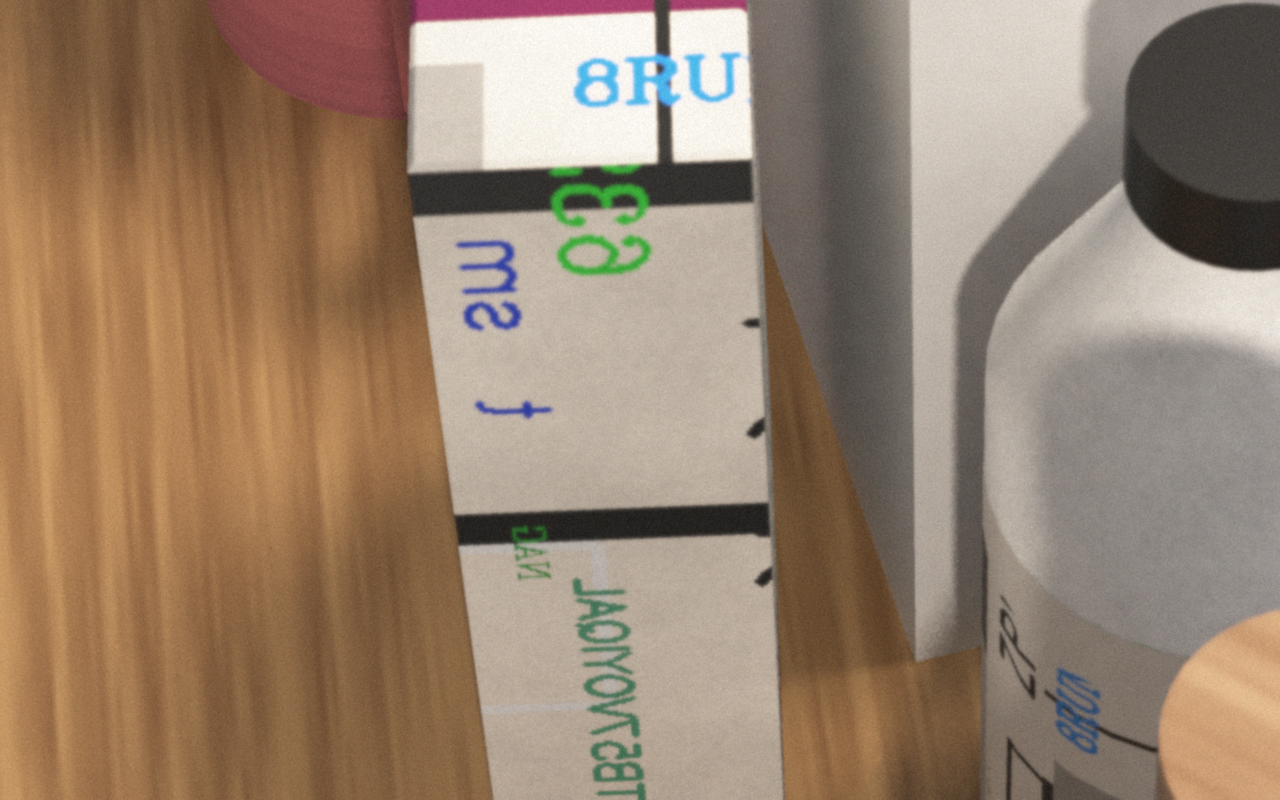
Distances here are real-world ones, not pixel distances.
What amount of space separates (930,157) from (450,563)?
13.9cm

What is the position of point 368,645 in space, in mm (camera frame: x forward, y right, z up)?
(741, -41, -37)

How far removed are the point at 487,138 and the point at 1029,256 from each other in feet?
0.38

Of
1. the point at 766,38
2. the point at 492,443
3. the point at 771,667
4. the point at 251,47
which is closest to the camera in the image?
the point at 492,443

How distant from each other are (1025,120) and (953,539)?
91 mm

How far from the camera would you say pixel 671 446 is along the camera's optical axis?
61.5 cm

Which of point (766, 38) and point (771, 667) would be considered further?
point (766, 38)

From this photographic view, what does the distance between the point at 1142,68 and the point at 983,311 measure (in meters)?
0.10

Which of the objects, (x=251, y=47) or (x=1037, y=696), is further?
(x=251, y=47)

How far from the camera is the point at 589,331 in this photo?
0.60 meters

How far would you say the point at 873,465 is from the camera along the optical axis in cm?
73.0

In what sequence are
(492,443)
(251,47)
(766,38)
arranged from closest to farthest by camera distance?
(492,443), (766,38), (251,47)

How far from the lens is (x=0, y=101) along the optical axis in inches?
31.83

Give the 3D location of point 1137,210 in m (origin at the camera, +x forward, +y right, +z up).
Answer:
(0.575, 0.058, 0.022)

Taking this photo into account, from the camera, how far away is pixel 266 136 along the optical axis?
0.80 m

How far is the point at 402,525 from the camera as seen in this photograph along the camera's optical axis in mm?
753

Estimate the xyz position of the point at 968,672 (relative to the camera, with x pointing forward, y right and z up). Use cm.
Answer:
(73.2, 4.9, -4.1)

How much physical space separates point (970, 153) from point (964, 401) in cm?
5.4

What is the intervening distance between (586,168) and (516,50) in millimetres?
19

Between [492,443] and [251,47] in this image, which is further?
[251,47]

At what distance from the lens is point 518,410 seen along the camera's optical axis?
0.61 m

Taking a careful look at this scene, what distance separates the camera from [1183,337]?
1.907 ft

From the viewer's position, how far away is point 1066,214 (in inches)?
25.88
